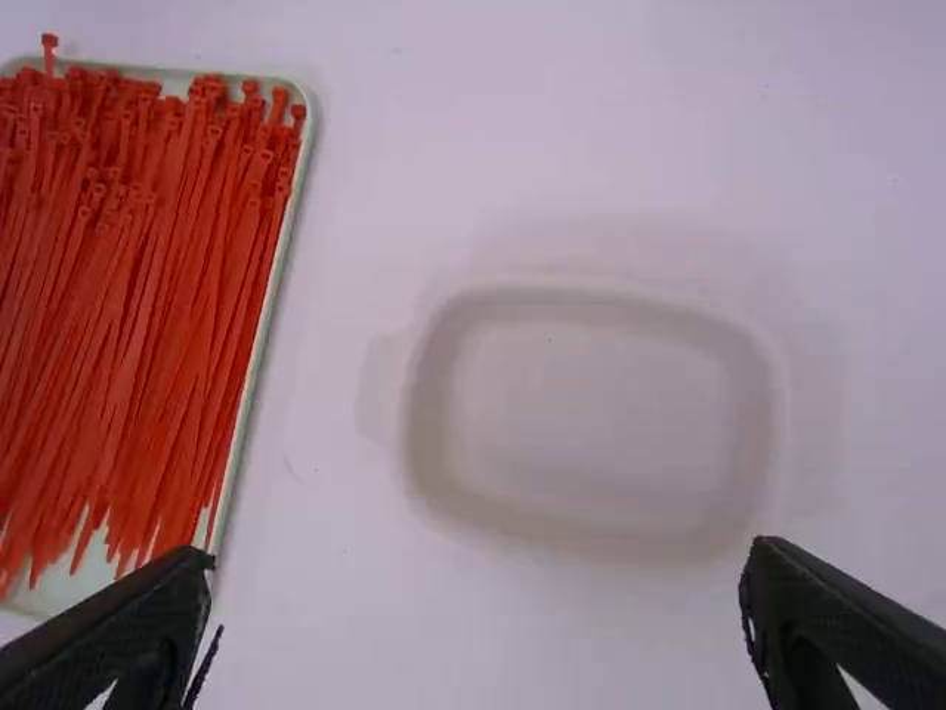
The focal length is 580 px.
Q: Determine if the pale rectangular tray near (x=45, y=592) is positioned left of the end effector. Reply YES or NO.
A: YES
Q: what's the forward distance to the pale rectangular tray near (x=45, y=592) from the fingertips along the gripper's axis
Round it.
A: 0.20 meters
